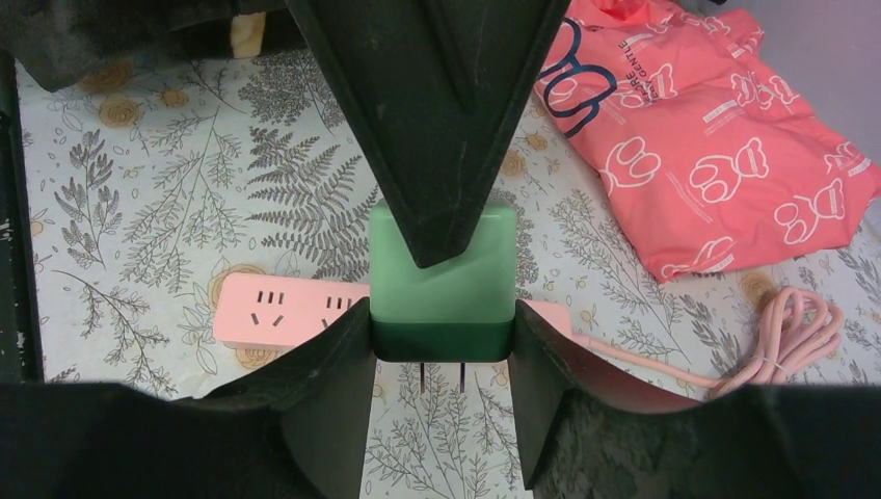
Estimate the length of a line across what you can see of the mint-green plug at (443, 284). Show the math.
Real span ≈ 4.0 cm
Endpoints: (369, 282), (515, 286)
Span in pixels = √((515 − 369)² + (286 − 282)²) = 146 px
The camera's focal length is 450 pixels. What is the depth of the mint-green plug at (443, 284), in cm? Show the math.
Depth = focal length × real span / span in pixels = 450 × 4.0 / 146 = 12.3 cm
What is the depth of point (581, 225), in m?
0.383
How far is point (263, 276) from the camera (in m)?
0.282
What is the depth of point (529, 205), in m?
0.380
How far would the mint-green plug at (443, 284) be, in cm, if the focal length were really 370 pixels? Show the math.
Depth = focal length × real span / span in pixels = 370 × 4.0 / 146 = 10.1 cm
